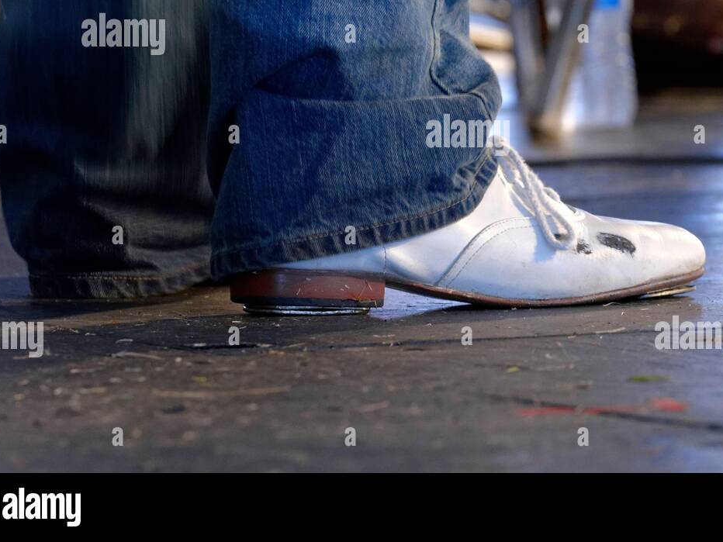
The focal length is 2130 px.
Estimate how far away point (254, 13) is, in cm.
127.1
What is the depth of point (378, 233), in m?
1.303
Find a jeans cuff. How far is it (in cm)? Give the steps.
Position in the image: (337, 239)
Edge pixels: (212, 274), (484, 193)
Span in pixels = √((484 - 212)² + (274 - 193)²) = 284 px
Physical span ≈ 17.2 cm
Depth = focal length · physical span / span in pixels = 2130 · 17.2 / 284 = 129.0 cm
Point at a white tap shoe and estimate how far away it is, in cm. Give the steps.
Position in the image: (493, 257)
Edge pixels: (231, 286), (699, 242)
Span in pixels = √((699 - 231)² + (286 - 242)²) = 470 px
Physical span ≈ 29.6 cm
Depth = focal length · physical span / span in pixels = 2130 · 29.6 / 470 = 134.1 cm
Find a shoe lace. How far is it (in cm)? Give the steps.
Position in the image: (537, 197)
Edge pixels: (493, 136), (572, 247)
Span in pixels = √((572 - 493)² + (247 - 136)²) = 136 px
Physical span ≈ 8.8 cm
Depth = focal length · physical span / span in pixels = 2130 · 8.8 / 136 = 137.8 cm
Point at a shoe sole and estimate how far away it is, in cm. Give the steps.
Position in the image: (371, 292)
Edge pixels: (230, 292), (693, 288)
Span in pixels = √((693 - 230)² + (292 - 288)²) = 463 px
Physical span ≈ 28.3 cm
Depth = focal length · physical span / span in pixels = 2130 · 28.3 / 463 = 130.2 cm
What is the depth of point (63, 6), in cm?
142.0
